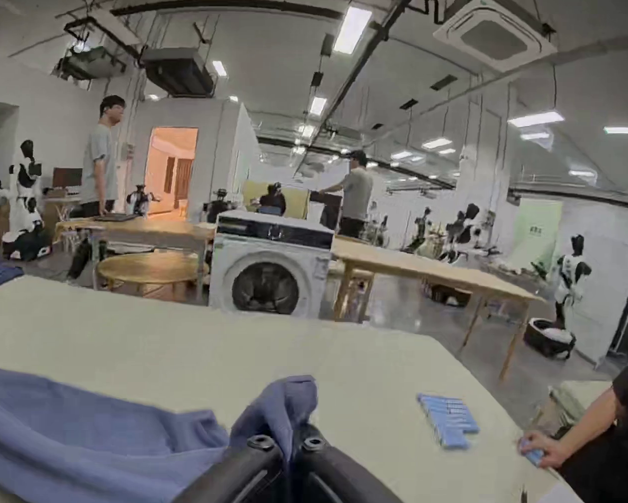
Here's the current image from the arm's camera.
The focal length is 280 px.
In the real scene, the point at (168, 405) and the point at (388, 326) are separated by 8.4 feet, point to point.
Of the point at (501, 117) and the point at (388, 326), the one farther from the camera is the point at (501, 117).
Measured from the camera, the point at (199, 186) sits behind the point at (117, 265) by 13.9 feet.
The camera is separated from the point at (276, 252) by 4.5 feet.
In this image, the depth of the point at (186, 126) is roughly 18.1 feet.
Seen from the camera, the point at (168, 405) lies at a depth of 1.3 feet.
